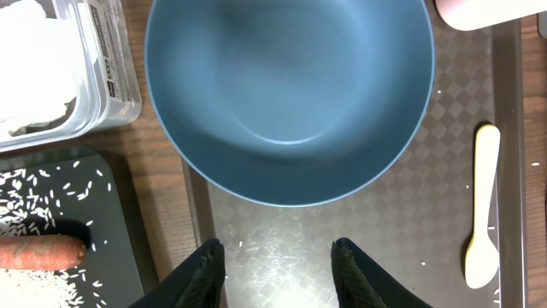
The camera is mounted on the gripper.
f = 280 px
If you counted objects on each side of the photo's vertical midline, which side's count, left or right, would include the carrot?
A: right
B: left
B
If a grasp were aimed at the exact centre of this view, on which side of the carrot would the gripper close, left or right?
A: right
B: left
A
